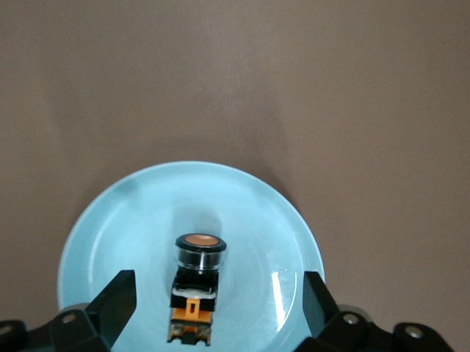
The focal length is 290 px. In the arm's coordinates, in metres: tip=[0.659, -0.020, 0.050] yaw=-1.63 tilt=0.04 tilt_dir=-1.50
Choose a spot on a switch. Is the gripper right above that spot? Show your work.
Switch: at (194, 287)
Spot straight below the gripper: (220, 268)
Gap right in the picture ≈ -0.016 m
Gap up in the picture ≈ -0.010 m
Picture right, in the arm's axes = (cos(yaw), sin(yaw)) = (cos(-1.63), sin(-1.63)) = (-0.059, -0.998)
Picture up, in the arm's axes = (-sin(yaw), cos(yaw)) = (0.998, -0.059)
Move = gap right × picture right + gap up × picture up = -0.016 × (-0.059, -0.998) + (-0.010) × (0.998, -0.059) = (-0.009, 0.017) m
New position = tip + move = (0.659, -0.020) + (-0.009, 0.017) = (0.650, -0.003) m
Length of the move = √((-0.009)² + 0.017²) = 0.019 m
Lined up (within 0.02 m)? 0.019 < 0.02, so yes
